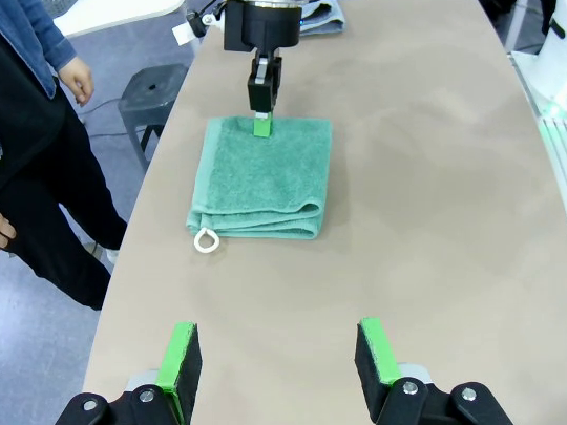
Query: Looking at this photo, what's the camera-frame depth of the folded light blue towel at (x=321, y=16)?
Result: 65.3 cm
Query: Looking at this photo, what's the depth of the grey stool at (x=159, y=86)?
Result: 139.4 cm
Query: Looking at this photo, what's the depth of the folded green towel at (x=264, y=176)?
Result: 48.1 cm
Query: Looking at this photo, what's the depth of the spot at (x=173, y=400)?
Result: 9.5 cm
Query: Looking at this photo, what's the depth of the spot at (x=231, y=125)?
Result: 52.9 cm
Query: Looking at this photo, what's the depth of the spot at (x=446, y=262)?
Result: 41.0 cm
